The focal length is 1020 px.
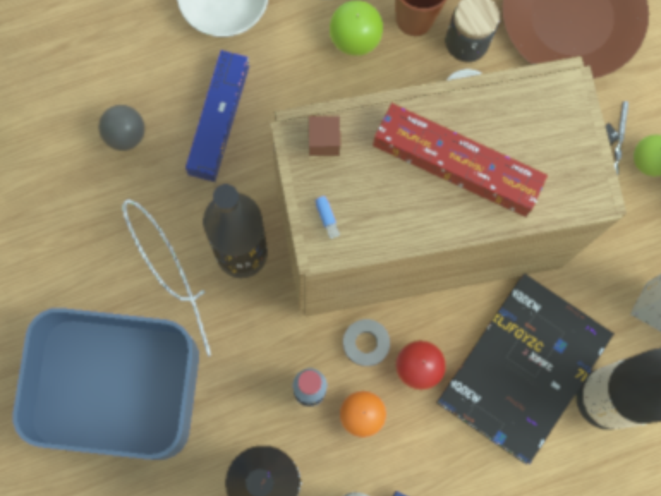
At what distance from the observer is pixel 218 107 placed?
148.8 centimetres

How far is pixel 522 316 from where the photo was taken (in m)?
1.444

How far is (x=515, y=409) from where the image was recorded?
4.641ft

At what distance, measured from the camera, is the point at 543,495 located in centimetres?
141.4

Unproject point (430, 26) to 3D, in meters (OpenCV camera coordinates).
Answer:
(0.149, -0.328, 1.537)

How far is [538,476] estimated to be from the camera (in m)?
1.420

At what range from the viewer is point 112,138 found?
1.456 m

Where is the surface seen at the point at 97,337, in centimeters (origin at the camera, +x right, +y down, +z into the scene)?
(-33.1, 12.7, 144.5)

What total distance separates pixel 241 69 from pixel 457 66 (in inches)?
12.83

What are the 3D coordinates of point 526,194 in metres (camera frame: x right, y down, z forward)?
(0.223, -0.060, 1.164)

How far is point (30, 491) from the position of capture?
1.398 metres

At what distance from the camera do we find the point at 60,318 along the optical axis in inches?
55.89

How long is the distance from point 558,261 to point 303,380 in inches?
15.84

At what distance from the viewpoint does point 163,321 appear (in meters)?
1.370
